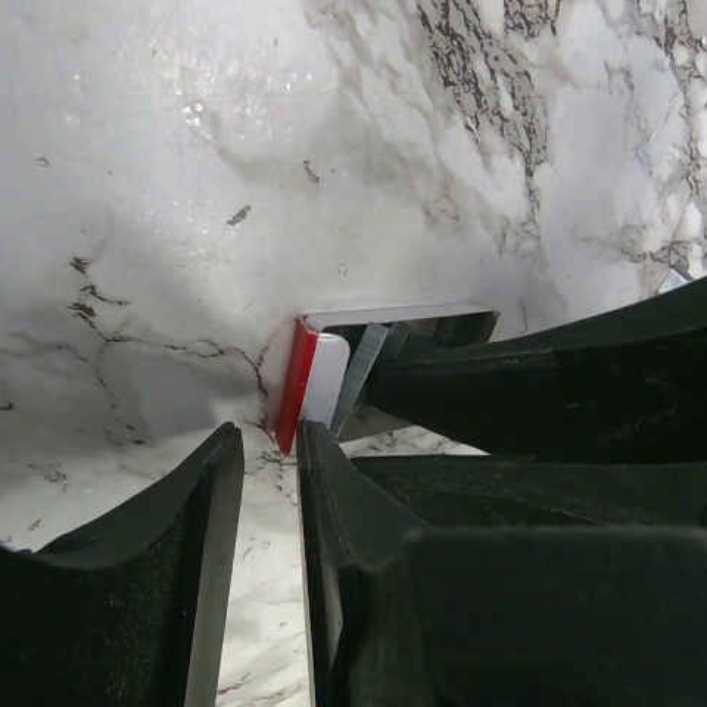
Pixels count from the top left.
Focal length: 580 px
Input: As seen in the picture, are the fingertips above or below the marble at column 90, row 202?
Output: below
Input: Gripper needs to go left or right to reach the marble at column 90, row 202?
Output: left
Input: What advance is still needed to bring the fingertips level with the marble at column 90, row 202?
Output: approximately 1.3cm
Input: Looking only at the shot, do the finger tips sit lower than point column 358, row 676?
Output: no
